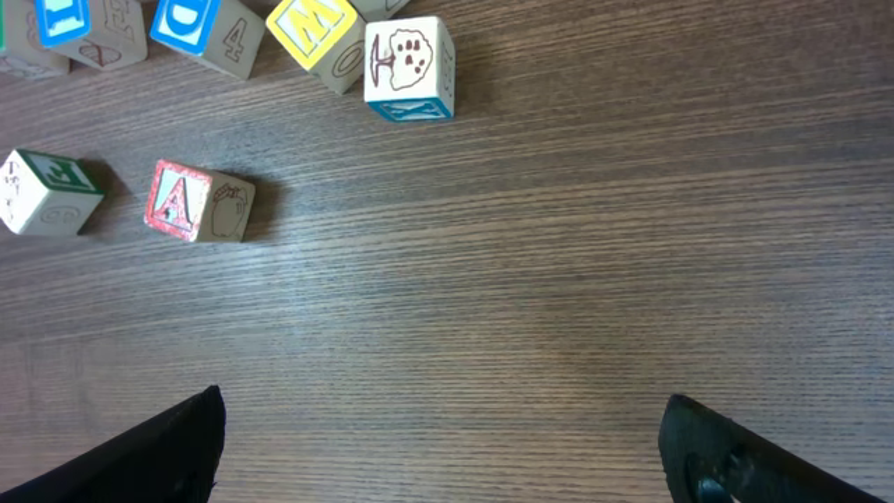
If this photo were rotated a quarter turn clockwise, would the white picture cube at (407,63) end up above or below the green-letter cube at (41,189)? below
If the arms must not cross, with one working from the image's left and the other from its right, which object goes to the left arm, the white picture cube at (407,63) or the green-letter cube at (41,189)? the green-letter cube
